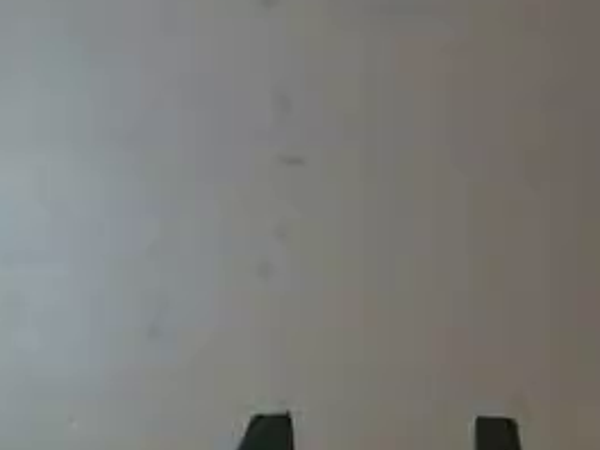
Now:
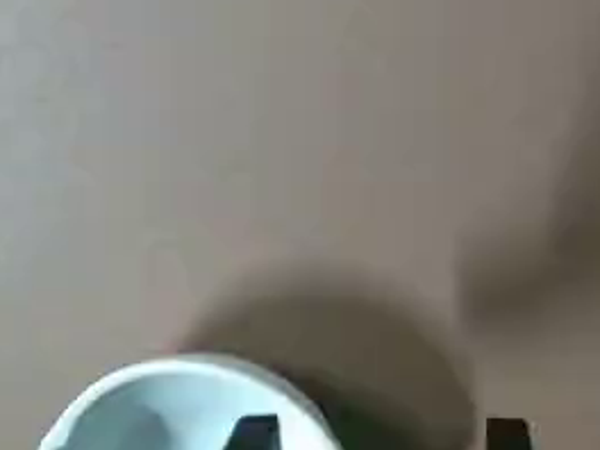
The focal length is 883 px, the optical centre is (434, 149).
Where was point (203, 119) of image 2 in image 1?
out of view
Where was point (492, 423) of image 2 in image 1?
on the gripper
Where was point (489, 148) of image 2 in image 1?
out of view
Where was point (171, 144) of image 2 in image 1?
out of view
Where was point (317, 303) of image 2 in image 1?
out of view
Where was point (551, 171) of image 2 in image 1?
out of view
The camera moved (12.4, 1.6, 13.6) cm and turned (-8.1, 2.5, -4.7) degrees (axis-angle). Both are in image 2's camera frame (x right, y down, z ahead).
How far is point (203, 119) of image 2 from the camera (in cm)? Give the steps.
Same point in image 1: out of view, so can't triangulate
Depth ≈ 17.3 cm
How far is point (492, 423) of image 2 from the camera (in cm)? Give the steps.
Same point in image 1: it moves with the camera, so can't triangulate
Depth ≈ 14.4 cm
